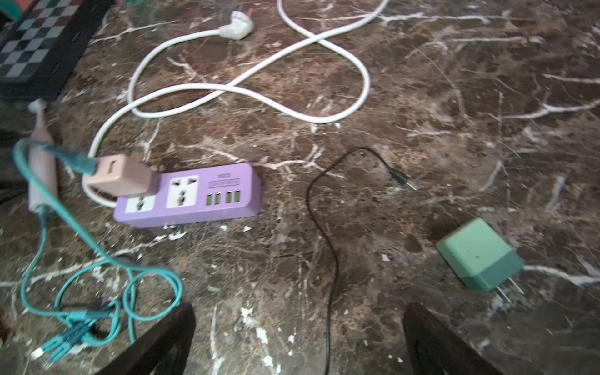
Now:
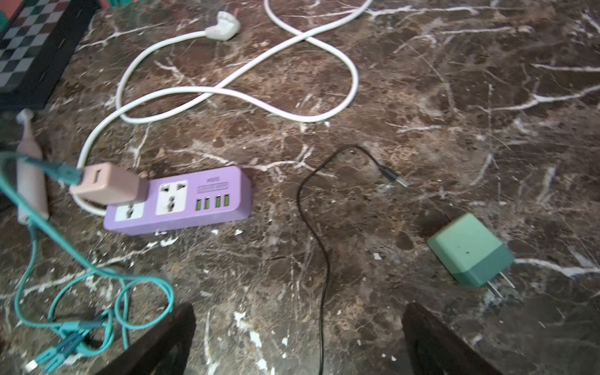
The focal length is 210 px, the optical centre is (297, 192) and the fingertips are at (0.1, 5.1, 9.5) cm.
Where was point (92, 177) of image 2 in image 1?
[106, 168]
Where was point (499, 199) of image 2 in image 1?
[508, 205]
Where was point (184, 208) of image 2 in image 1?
[194, 203]
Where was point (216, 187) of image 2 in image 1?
[227, 183]
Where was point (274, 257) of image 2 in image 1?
[282, 255]
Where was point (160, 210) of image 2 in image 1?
[171, 203]
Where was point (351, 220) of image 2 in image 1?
[360, 221]
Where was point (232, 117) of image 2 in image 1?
[243, 115]
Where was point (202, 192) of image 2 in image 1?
[213, 187]
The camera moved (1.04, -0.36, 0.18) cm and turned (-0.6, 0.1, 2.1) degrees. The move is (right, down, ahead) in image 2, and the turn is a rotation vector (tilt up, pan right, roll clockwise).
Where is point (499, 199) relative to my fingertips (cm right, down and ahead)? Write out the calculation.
Match in image 1: (508, 205)
Lens distortion: small
Without the rotation = (508, 205) rotated by (0.6, -0.1, -2.1) degrees = (507, 195)
Parallax in x = 507 - 499 = 8 px, too small to triangulate
Estimated depth ≈ 20.8 cm
Right of the camera = (x - centre x) · depth / focal length = (499 - 297) · 20.8 / 210 = 20.0 cm
Down from the camera = (y - centre y) · depth / focal length = (199 - 192) · 20.8 / 210 = 0.7 cm
Offset = (right, down, depth) - fingertips = (20.0, 0.7, 20.8) - (0.1, 5.1, 9.5) = (19.9, -4.4, 11.3) cm
Would closing now pinch that exact spot? no
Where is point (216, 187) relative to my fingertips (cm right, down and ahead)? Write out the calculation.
Match in image 1: (227, 183)
Lens distortion: small
Without the rotation = (227, 183) rotated by (0.6, -0.1, -2.1) degrees = (226, 183)
Parallax in x = 226 - 216 = 10 px
Pixels from centre = 226 - 297 = -71 px
Depth = (focal length · move right - pixels from centre · move ahead) / parallax = (210 · 1.04 - (-71) · 0.18) / 10 = (218.4 - (-12.78)) / 10 = 231.18 / 10 = 23.1 cm
Right of the camera = (x - centre x) · depth / focal length = (216 - 297) · 23.1 / 210 = -8.9 cm
Down from the camera = (y - centre y) · depth / focal length = (187 - 192) · 23.1 / 210 = -0.6 cm
Offset = (right, down, depth) - fingertips = (-8.9, -0.6, 23.1) - (0.1, 5.1, 9.5) = (-9.0, -5.7, 13.6) cm
Would closing now pinch that exact spot? no
